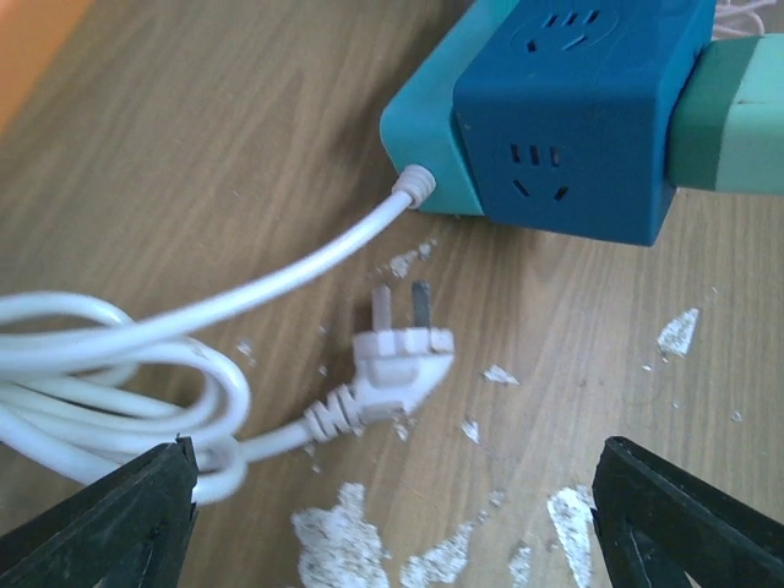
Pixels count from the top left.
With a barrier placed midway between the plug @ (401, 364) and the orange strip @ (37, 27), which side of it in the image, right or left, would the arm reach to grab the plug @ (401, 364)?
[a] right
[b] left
a
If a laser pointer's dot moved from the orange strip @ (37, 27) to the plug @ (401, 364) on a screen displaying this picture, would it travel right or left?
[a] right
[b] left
a
